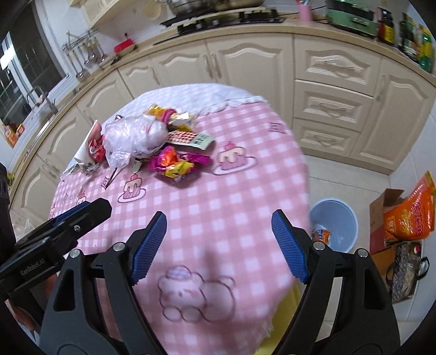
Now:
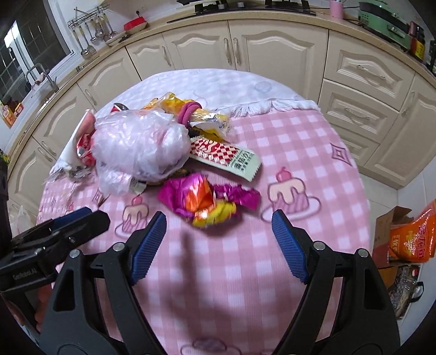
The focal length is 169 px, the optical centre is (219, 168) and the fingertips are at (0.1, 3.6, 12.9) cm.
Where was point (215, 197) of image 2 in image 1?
[178, 157]
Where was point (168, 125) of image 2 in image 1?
[153, 122]
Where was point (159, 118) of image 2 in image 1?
[147, 119]
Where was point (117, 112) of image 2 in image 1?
[119, 119]
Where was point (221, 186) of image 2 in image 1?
[184, 154]
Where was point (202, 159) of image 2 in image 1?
[174, 142]
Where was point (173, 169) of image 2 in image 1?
[156, 148]
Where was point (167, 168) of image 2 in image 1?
[152, 147]
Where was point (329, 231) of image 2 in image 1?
[264, 177]
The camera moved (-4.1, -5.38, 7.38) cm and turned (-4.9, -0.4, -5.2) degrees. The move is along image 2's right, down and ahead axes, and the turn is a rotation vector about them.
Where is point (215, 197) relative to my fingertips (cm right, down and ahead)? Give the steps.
Same point in image 1: (178, 157)
Lens distortion: small
With the camera's turn undone = (178, 157) rotated by (4.9, 0.4, 5.2) degrees = (181, 139)
Parallax in y = 139 - 197 = -58 px
Pixels from centre = 139 - 168 = -29 px
Depth = (focal length · move down - pixels from centre · move ahead) / parallax = (169 · (-5.38) - (-29) · 7.38) / (-58) = (-909.22 - (-214.02)) / (-58) = -695.2 / (-58) = 12.0 cm
Right of the camera = (x - centre x) · depth / focal length = (215 - 219) · 12.0 / 169 = -0.3 cm
Down from the camera = (y - centre y) · depth / focal length = (197 - 168) · 12.0 / 169 = 2.1 cm
Offset = (right, down, depth) - fingertips = (-0.3, 2.1, 12.0) - (0.1, 3.6, 12.9) = (-0.4, -1.5, -0.9) cm
If I closed now, would that point be between the fingertips? maybe
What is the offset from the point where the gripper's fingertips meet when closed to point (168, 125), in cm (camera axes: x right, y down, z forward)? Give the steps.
Same point in image 1: (153, 122)
Lens distortion: too large to triangulate
Depth ≈ 13.8 cm
Right of the camera ≈ -4.4 cm
Down from the camera ≈ -3.7 cm
Offset = (right, down, depth) - fingertips = (-4.4, -3.7, 13.8) - (0.1, 3.6, 12.9) = (-4.5, -7.3, 0.9) cm
If I closed now, would that point be between the fingertips? no
